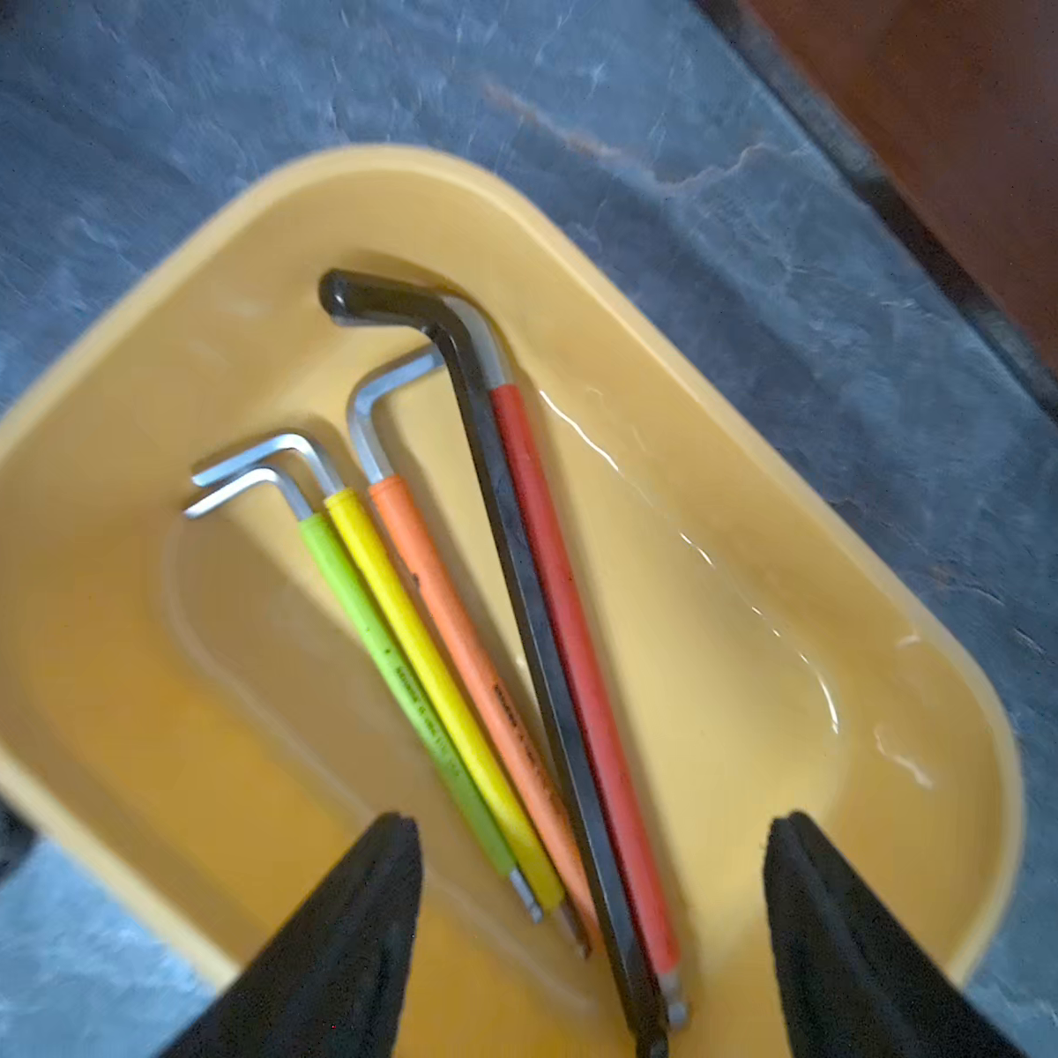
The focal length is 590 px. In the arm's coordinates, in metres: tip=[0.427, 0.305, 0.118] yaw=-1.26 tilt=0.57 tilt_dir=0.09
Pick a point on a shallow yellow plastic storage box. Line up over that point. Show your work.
Shallow yellow plastic storage box: at (162, 696)
Where the gripper would land: (547, 725)
Offset right in the image: about -0.107 m
Offset up in the image: about 0.011 m
Image right, in the arm's axes = (cos(yaw), sin(yaw)) = (cos(-1.26), sin(-1.26)) = (0.306, -0.952)
Image up, in the arm's axes = (-sin(yaw), cos(yaw)) = (0.952, 0.306)
Move = offset right * image right + offset up * image up = -0.107 * (0.306, -0.952) + 0.011 * (0.952, 0.306) = (-0.022, 0.105) m
Target = tip + move = (0.427, 0.305) + (-0.022, 0.105) = (0.405, 0.410) m
Length of the move = sqrt((-0.022)^2 + 0.105^2) = 0.107 m
Lined up to begin with (within 0.02 m)? 0.107 >= 0.02, so no
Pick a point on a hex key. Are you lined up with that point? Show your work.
Hex key: at (362, 299)
Where the gripper would land: (547, 725)
Offset right in the image: about -0.052 m
Offset up in the image: about 0.111 m
Image right, in the arm's axes = (cos(yaw), sin(yaw)) = (cos(-1.26), sin(-1.26)) = (0.306, -0.952)
Image up, in the arm's axes = (-sin(yaw), cos(yaw)) = (0.952, 0.306)
Move = offset right * image right + offset up * image up = -0.052 * (0.306, -0.952) + 0.111 * (0.952, 0.306) = (0.090, 0.083) m
Target = tip + move = (0.427, 0.305) + (0.090, 0.083) = (0.517, 0.388) m
Length of the move = sqrt(0.090^2 + 0.083^2) = 0.122 m
Lined up (within 0.02 m)? 0.122 >= 0.02, so no
